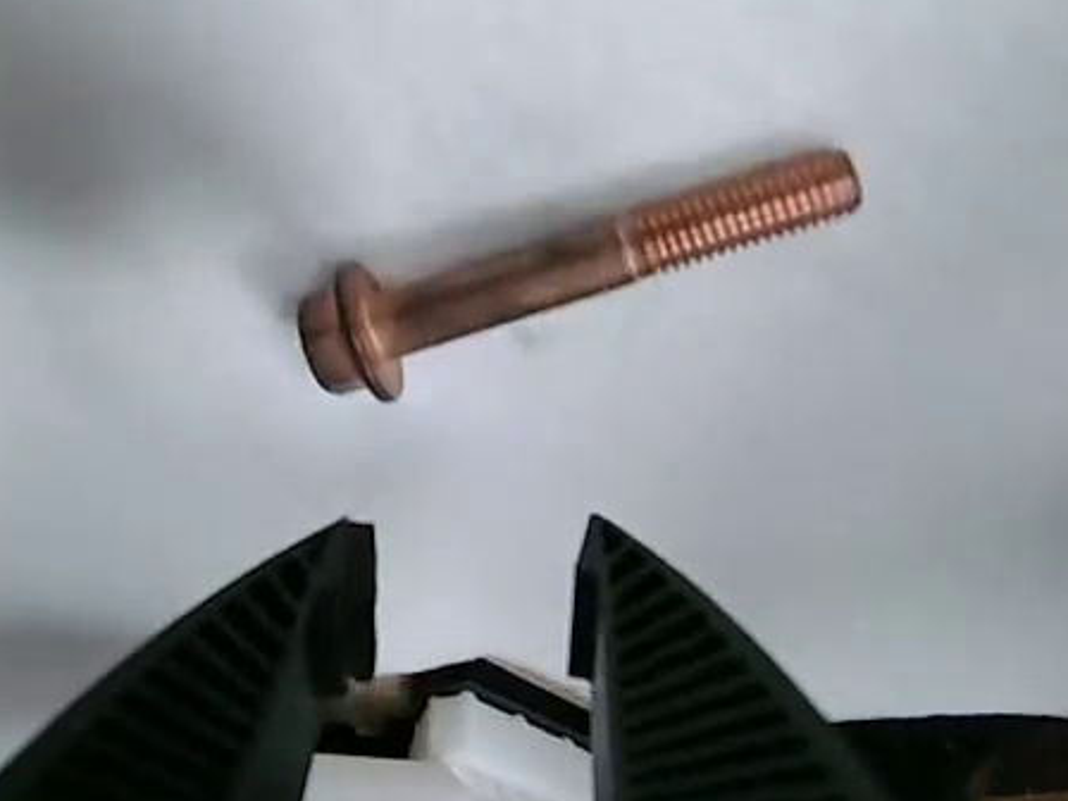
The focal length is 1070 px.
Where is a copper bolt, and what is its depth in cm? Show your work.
Position in the image: (575, 268)
Opposite edges: (302, 349), (857, 209)
Size in the image = √((857 - 302)² + (349 - 209)²) = 572 px
Actual size ≈ 8.3 cm
Depth = focal length · actual size / size in the image = 1070 · 8.3 / 572 = 15.5 cm
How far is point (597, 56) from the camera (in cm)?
13.8
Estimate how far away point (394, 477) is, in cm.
19.9
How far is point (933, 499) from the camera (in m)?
0.197
